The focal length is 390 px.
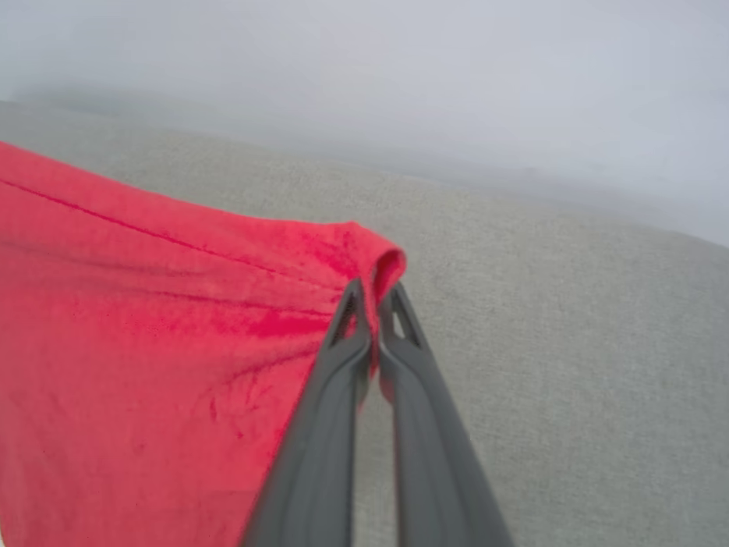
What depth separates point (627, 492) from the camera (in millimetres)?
245

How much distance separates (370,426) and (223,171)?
286mm

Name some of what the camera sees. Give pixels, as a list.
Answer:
- garment [104,317]

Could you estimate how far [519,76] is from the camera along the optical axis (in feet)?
1.32

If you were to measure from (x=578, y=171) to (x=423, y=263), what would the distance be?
0.988ft

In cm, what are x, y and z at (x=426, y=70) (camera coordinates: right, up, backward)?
(7.1, 22.9, -42.6)

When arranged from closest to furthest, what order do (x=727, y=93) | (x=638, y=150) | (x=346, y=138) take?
(x=727, y=93)
(x=638, y=150)
(x=346, y=138)

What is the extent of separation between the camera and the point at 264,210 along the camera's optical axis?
35.7 cm

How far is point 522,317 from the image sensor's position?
30.4cm

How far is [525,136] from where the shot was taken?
46.3 cm

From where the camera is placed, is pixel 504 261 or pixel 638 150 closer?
pixel 504 261

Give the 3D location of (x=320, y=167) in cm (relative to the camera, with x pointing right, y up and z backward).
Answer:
(-4.5, 11.1, -39.9)

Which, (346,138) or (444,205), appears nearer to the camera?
(444,205)

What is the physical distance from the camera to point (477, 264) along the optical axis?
13.02 inches

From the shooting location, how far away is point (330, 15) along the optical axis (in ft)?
1.32

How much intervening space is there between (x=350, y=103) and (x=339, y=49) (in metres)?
0.07

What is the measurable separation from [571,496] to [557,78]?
38.9 centimetres

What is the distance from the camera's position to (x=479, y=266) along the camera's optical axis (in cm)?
32.9
